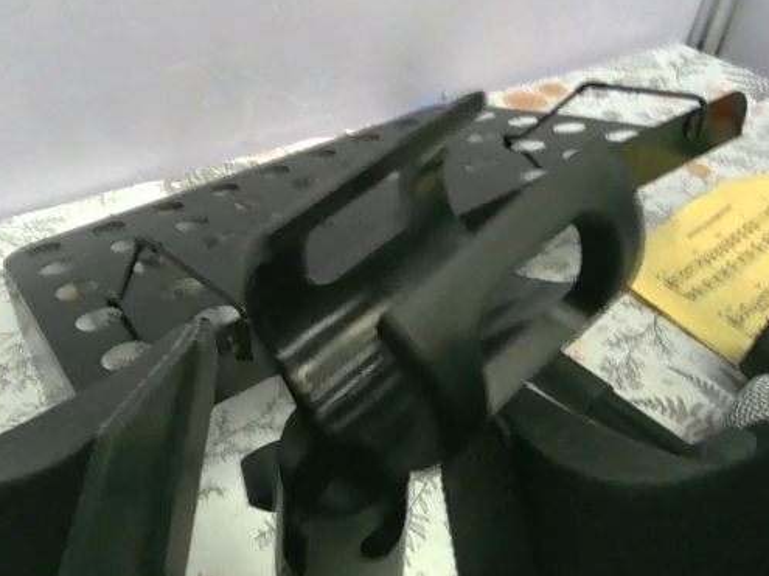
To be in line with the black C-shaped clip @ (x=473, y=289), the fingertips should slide 21 mm right.
